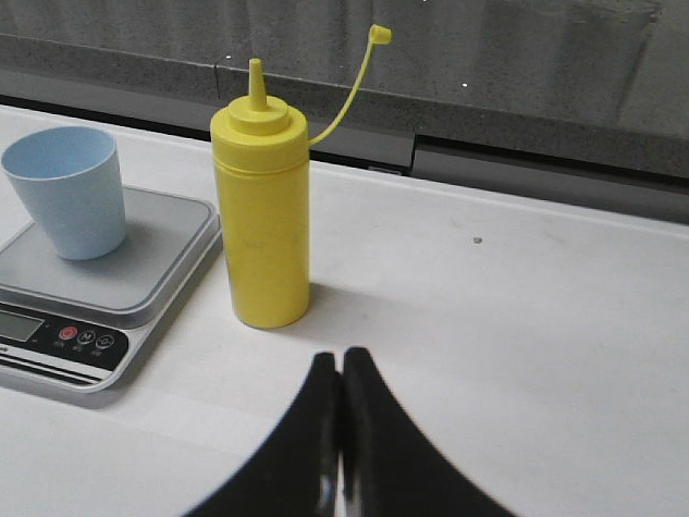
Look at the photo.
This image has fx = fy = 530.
| lens-to-point [162, 463] distance | 337 millimeters |
| point [101, 175] depth value | 372 millimeters |
| range point [193, 439] to point [429, 388] | 165 millimeters |
| viewer distance to point [193, 439] | 350 millimeters |
| point [115, 471] distance from point [101, 175] | 194 millimeters |
| Euclidean distance point [143, 309] to point [162, 463] | 107 millimeters |
| point [429, 388] observed depth | 388 millimeters |
| nearest to cam (point [115, 471]|point [143, 309]) | Point [115, 471] |
